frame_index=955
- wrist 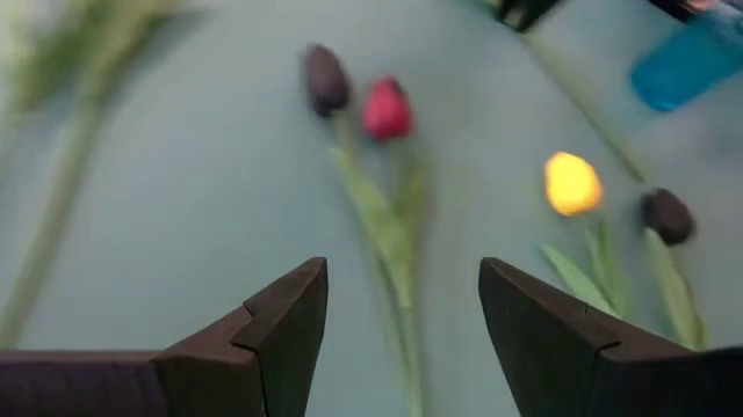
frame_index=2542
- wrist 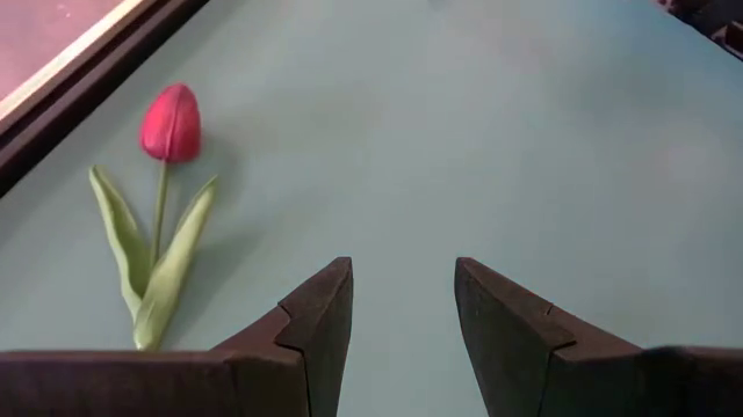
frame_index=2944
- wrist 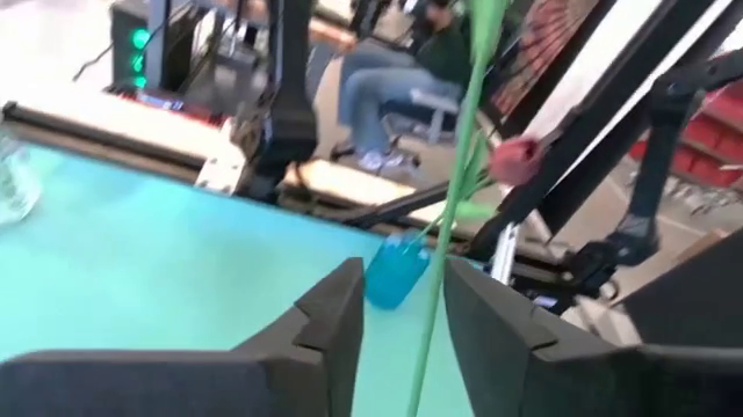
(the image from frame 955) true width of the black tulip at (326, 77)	2.8 cm.
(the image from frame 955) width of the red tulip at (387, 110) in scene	3.1 cm.
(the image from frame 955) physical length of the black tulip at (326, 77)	5.0 cm.
